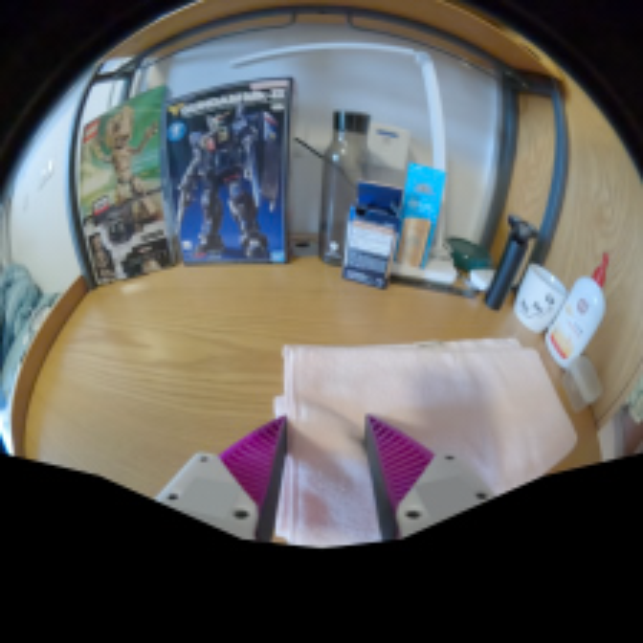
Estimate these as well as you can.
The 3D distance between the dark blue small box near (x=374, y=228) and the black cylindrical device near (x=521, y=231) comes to 23 centimetres.
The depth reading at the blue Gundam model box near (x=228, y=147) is 26 centimetres.
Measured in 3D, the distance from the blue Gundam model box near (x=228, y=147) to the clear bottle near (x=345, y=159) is 17 centimetres.
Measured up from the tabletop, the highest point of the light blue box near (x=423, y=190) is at 18 centimetres.
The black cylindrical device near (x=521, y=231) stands 15 centimetres high.
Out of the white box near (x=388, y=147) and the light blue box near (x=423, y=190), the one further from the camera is the white box.
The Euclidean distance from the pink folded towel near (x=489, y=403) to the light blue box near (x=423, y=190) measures 29 centimetres.
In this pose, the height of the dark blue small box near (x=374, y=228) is 14 centimetres.
